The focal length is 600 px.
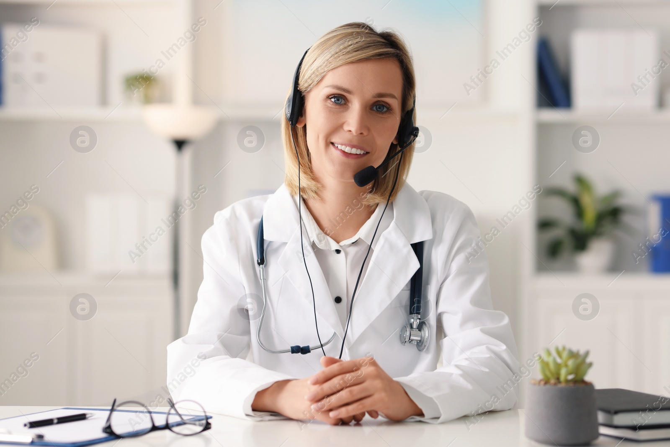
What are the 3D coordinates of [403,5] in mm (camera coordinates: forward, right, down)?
(2906, 329, -1052)

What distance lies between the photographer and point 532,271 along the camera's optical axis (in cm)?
267

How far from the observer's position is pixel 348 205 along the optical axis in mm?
1653

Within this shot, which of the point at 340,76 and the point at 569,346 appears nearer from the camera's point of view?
the point at 340,76

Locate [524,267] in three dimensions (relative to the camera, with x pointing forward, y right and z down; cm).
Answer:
(266, 84, 20)

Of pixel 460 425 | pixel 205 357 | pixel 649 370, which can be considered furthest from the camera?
pixel 649 370

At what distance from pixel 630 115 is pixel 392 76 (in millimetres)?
1638

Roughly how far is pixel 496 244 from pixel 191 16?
1.74m

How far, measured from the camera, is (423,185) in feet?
9.70

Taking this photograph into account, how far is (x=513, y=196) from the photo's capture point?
110 inches

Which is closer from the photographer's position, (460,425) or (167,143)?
(460,425)

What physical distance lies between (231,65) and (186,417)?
2162 millimetres

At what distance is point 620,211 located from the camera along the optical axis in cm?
276

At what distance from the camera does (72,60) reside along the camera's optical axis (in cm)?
285

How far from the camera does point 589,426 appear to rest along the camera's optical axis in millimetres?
884

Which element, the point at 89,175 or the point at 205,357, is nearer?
the point at 205,357

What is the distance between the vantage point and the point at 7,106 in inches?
110

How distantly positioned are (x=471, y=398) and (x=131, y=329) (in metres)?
1.99

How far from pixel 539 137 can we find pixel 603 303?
831 millimetres

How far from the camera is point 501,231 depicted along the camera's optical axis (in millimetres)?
2779

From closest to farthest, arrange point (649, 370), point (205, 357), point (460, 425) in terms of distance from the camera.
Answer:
point (460, 425) → point (205, 357) → point (649, 370)

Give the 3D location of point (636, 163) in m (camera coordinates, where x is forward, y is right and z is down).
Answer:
(2.88, 1.45, -0.29)

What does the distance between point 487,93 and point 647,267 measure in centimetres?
111
